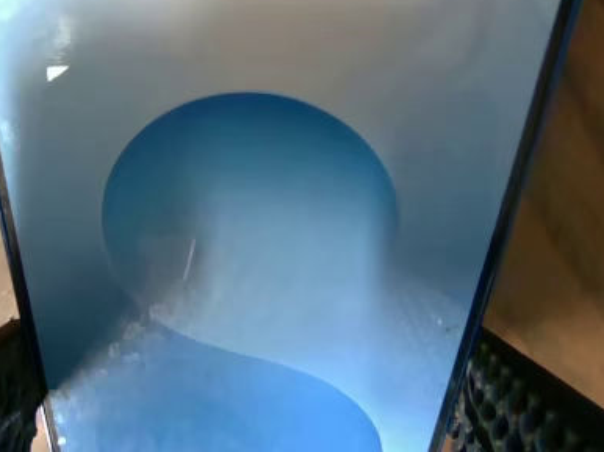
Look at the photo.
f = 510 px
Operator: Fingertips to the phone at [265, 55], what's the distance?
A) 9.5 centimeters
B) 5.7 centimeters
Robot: B) 5.7 centimeters
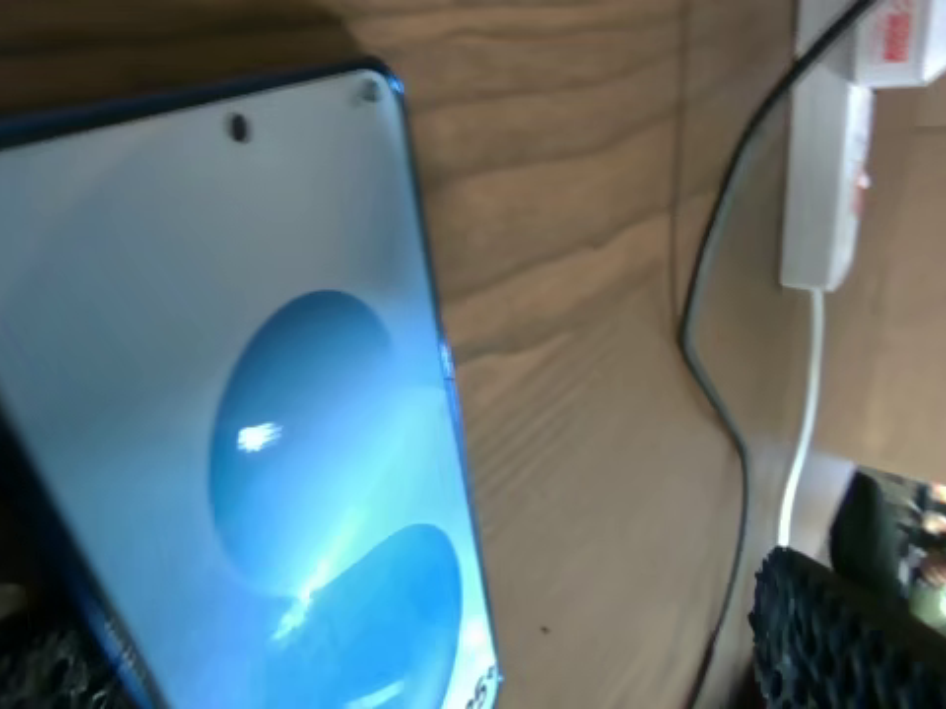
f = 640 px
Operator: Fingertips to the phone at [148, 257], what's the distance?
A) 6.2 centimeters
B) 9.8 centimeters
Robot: A) 6.2 centimeters
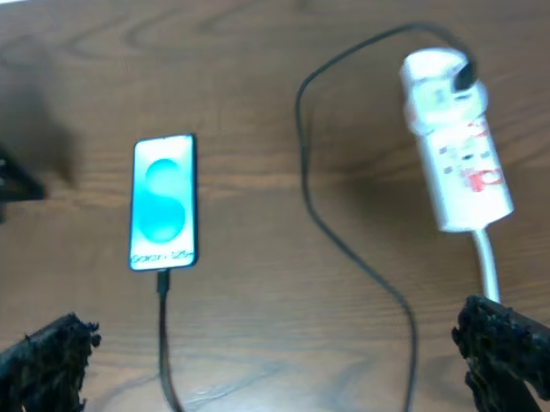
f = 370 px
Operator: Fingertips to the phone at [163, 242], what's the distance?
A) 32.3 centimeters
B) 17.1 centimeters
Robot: A) 32.3 centimeters
